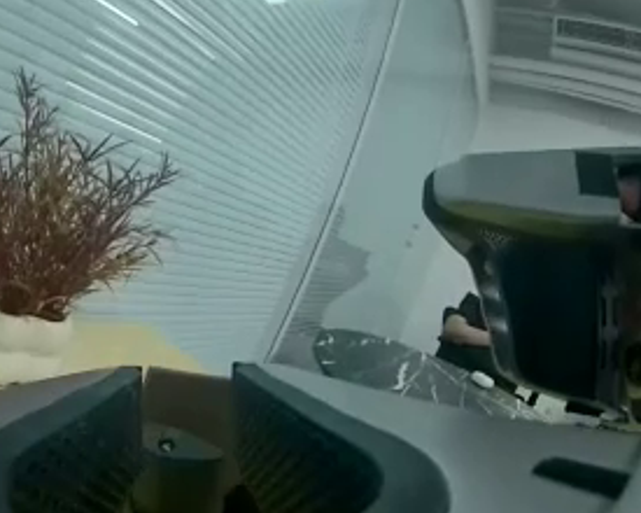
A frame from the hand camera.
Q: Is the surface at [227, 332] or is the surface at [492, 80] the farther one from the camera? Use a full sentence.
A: From the camera's viewpoint, the farther of the surface at [227, 332] and the surface at [492, 80] is the surface at [492, 80].
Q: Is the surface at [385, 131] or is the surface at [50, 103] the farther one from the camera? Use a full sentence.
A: From the camera's viewpoint, the farther of the surface at [385, 131] and the surface at [50, 103] is the surface at [385, 131].
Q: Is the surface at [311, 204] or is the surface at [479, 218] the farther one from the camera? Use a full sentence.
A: From the camera's viewpoint, the farther of the surface at [311, 204] and the surface at [479, 218] is the surface at [311, 204].
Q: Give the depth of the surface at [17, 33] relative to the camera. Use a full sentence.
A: The distance from the camera to the surface at [17, 33] is 23.8 cm.
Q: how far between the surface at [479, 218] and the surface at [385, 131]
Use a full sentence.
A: The distance of the surface at [479, 218] from the surface at [385, 131] is about 115.0 cm.
